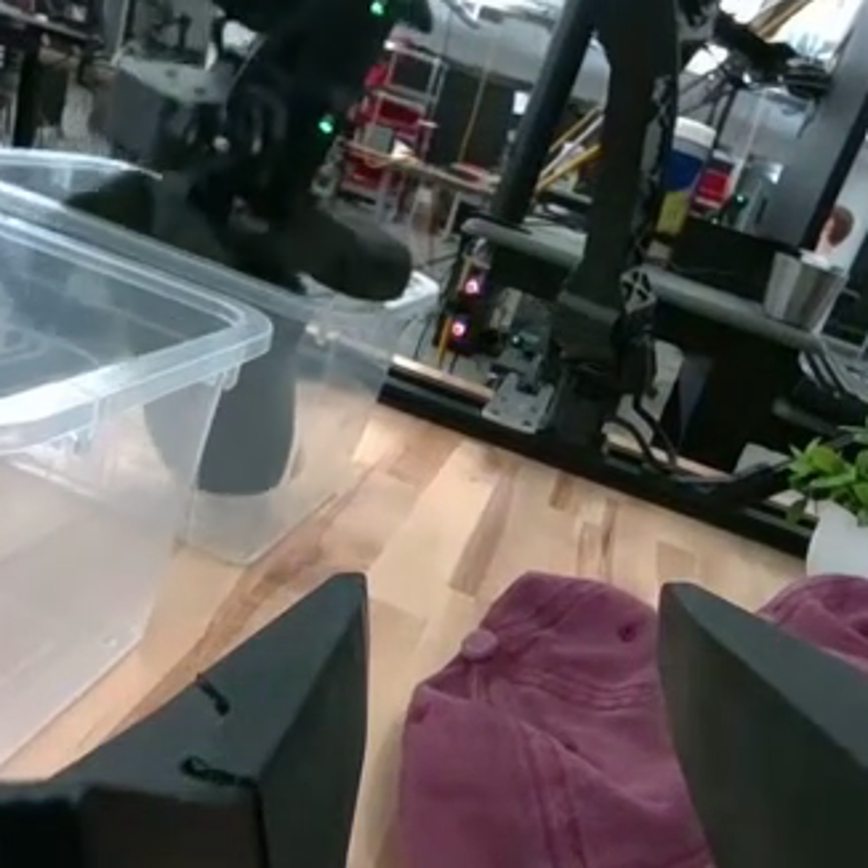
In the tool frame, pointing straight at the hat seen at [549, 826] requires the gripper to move down.
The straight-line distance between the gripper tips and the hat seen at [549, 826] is 8.7 inches.
